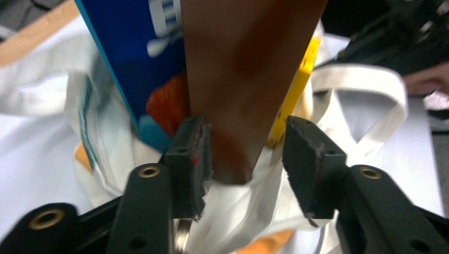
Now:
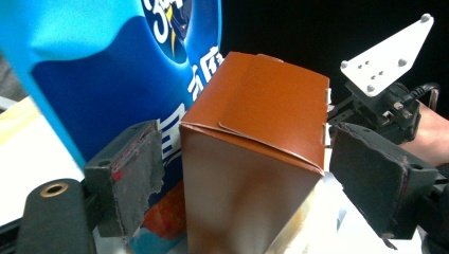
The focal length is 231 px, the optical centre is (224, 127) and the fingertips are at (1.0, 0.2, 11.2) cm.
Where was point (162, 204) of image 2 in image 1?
[167, 91]
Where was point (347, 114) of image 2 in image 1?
[379, 34]
